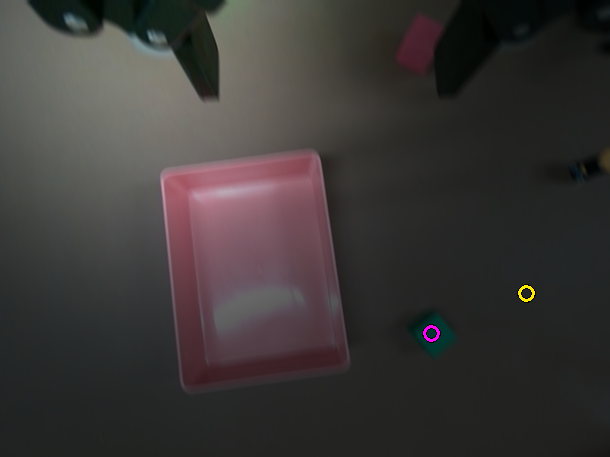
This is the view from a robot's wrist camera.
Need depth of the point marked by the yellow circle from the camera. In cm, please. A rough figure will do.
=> Approximately 63 cm.
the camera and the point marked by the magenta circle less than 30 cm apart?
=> No.
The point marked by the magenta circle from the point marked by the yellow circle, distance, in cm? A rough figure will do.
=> Approximately 20 cm.
